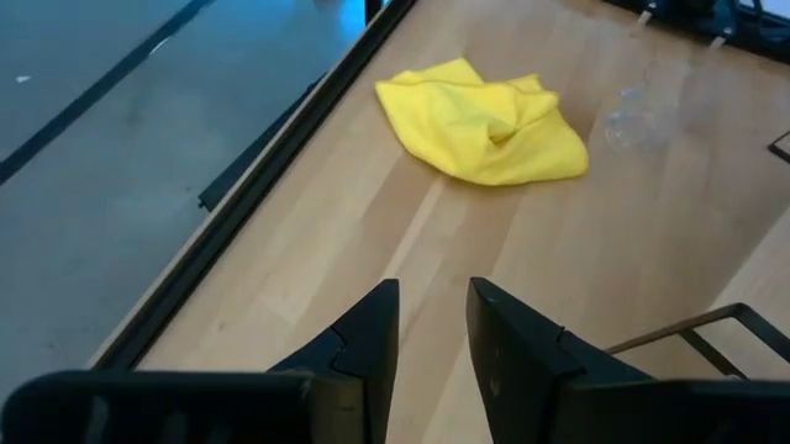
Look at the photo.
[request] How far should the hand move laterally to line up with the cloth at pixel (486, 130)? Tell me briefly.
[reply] Maybe 7.7 centimetres right.
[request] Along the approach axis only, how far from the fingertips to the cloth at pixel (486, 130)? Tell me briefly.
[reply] About 31.3 centimetres.
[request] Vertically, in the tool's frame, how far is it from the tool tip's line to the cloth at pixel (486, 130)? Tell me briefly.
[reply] Moving 0.9 centimetres up aligns it.
